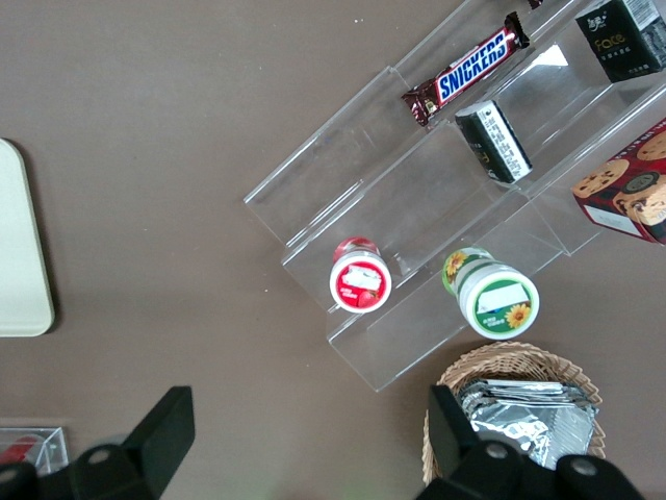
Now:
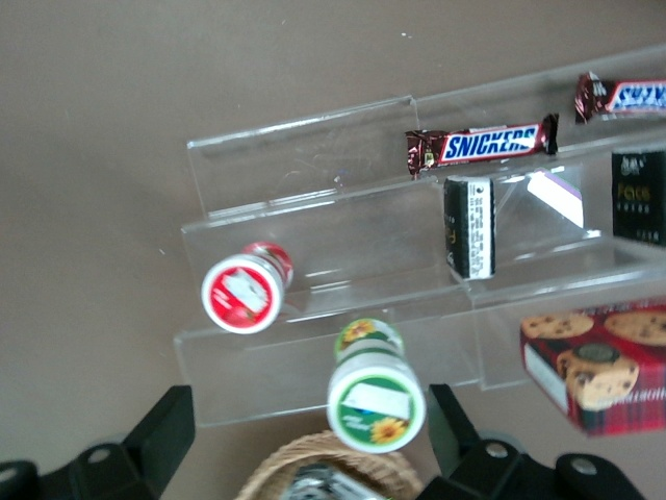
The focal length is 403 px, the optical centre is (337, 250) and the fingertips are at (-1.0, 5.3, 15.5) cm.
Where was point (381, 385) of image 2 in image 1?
[496, 287]
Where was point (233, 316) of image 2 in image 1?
[362, 301]
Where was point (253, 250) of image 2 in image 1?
[344, 250]
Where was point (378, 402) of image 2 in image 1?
[501, 299]
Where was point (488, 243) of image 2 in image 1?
[515, 147]
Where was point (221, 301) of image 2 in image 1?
[349, 295]
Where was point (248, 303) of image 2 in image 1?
[368, 286]
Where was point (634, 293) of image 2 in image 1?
[649, 119]
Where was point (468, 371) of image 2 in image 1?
[551, 248]
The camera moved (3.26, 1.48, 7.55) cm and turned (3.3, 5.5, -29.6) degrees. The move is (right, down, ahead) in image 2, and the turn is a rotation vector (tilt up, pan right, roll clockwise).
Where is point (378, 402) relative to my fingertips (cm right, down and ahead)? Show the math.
Match in image 1: (501, 299)
Lens distortion: small
With the camera's turn undone = (501, 299) rotated by (-3.3, -5.5, 29.6) degrees = (411, 384)
Shift in x = 411 - 378 = 33 px
Pixels from centre = 411 - 337 = 74 px
Depth = (focal length * move right - pixels from centre * move ahead) / shift = (403 * 3.26 - 74 * 7.55) / 33 = (1313.78 - 558.7) / 33 = 755.08 / 33 = 22.9 cm
Right of the camera = (x - centre x) * depth / focal length = (378 - 337) * 22.9 / 403 = 2.3 cm
Down from the camera = (y - centre y) * depth / focal length = (402 - 250) * 22.9 / 403 = 8.6 cm
From the fingertips = (right, down, depth) - fingertips = (2.3, 8.6, 22.9) - (-1.0, 5.3, 15.5) = (3.3, 3.3, 7.4) cm
Between the fingers? no
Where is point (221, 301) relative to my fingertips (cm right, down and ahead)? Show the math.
Match in image 1: (349, 295)
Lens distortion: small
With the camera's turn undone = (349, 295) rotated by (-3.3, -5.5, 29.6) degrees = (282, 308)
Shift in x = 282 - 221 = 61 px
Pixels from centre = 282 - 337 = -55 px
Depth = (focal length * move right - pixels from centre * move ahead) / shift = (403 * 3.26 - (-55) * 7.55) / 61 = (1313.78 - (-415.25)) / 61 = 1729.03 / 61 = 28.3 cm
Right of the camera = (x - centre x) * depth / focal length = (221 - 337) * 28.3 / 403 = -8.1 cm
Down from the camera = (y - centre y) * depth / focal length = (301 - 250) * 28.3 / 403 = 3.6 cm
From the fingertips = (right, down, depth) - fingertips = (-8.1, 3.6, 28.3) - (-1.0, 5.3, 15.5) = (-7.1, -1.7, 12.8) cm
Between the fingers? no
